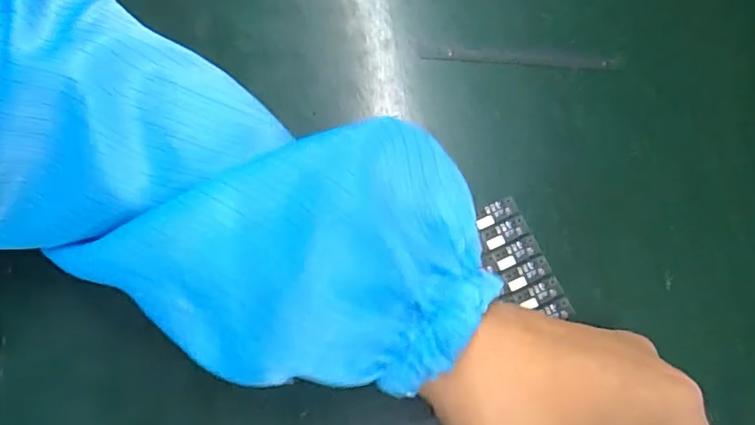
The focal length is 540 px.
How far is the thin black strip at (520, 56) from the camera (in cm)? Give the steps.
Edge pixels: (417, 51), (621, 62)
Actual size ≈ 10.1 cm
Apparent size = √((621 - 417)² + (62 - 51)²) = 204 px
Depth = focal length · actual size / apparent size = 540 · 10.1 / 204 = 26.7 cm
